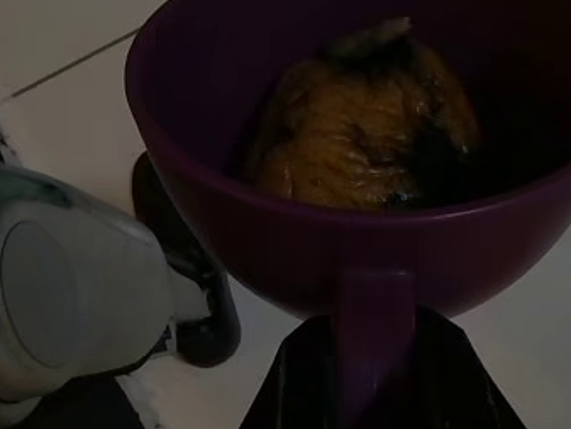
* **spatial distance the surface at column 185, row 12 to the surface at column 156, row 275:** 0.252 m
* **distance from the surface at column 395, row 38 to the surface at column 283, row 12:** 0.028 m
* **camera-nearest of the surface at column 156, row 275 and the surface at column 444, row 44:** the surface at column 444, row 44
